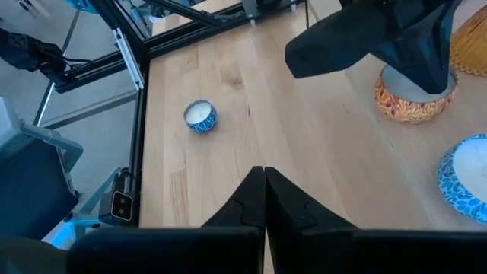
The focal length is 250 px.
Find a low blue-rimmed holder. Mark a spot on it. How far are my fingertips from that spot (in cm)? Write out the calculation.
Where the fingertips would meet: pixel (266, 178), depth: about 10.9 cm
Low blue-rimmed holder: pixel (200, 113), depth: about 47.3 cm
Forward = object depth - fingertip depth = 47.3 - 10.9 = 36.4 cm
Right of the fingertips: about -9.0 cm
Down from the fingertips: about -6.3 cm
Straight-line distance = sqrt(forward^2 + right^2 + down^2) = sqrt(36.4^2 + (-9.0)^2 + (-6.3)^2) = 38.0 cm
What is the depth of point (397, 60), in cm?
19.8
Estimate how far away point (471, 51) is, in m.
0.24
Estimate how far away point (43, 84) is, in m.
2.48
